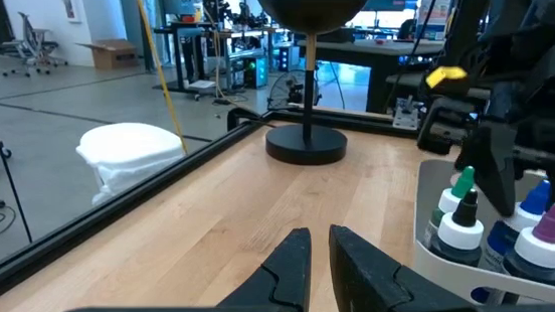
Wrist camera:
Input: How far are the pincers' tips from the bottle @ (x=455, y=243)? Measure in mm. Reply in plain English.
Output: My estimate: 166 millimetres.
